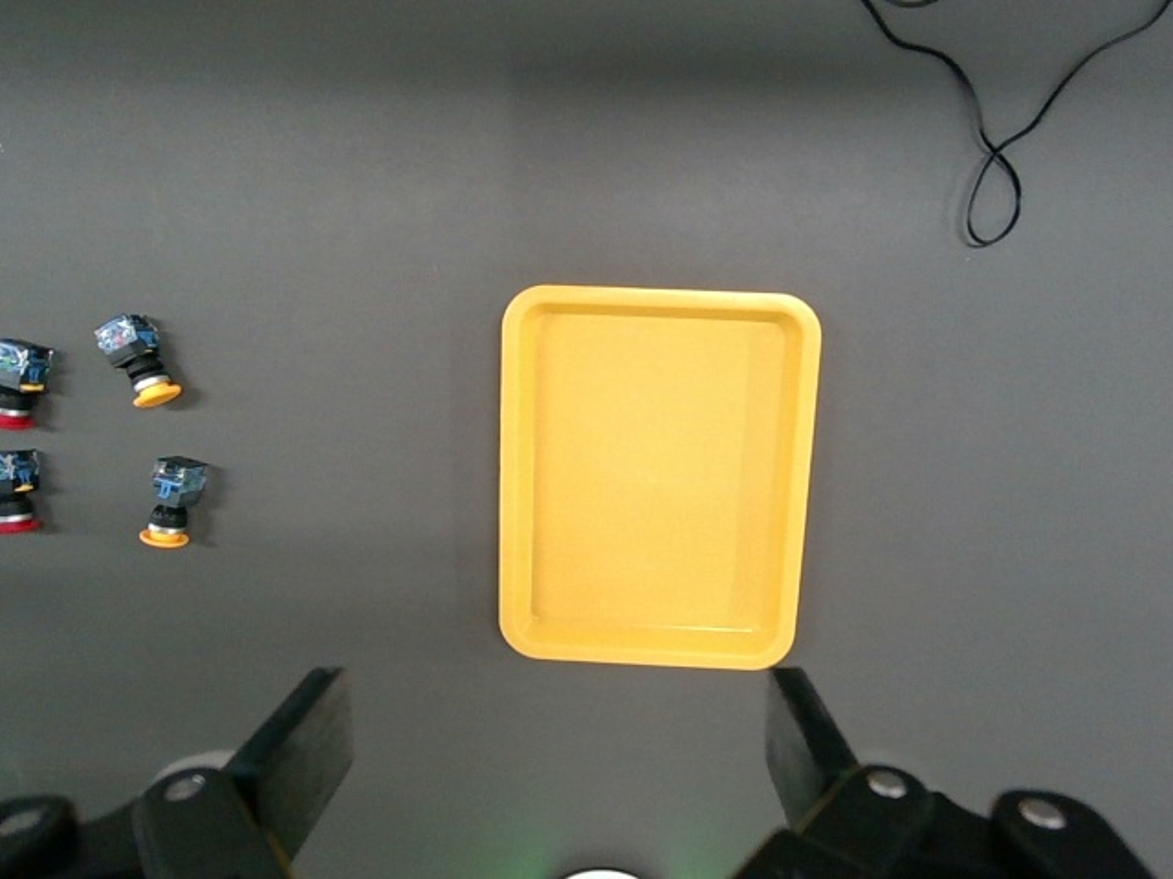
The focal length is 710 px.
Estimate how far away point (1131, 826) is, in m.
0.674
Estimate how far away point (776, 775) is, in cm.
14.1
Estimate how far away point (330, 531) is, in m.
0.669
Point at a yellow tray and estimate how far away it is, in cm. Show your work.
Location: (657, 407)
Opposite edges: (648, 663), (663, 289)
Size in the image = sqrt((663 - 648)^2 + (663 - 289)^2) = 374 px
Physical size: about 33.3 cm
Distance from the camera = focal length * physical size / size in the image = 710 * 33.3 / 374 = 63.2 cm
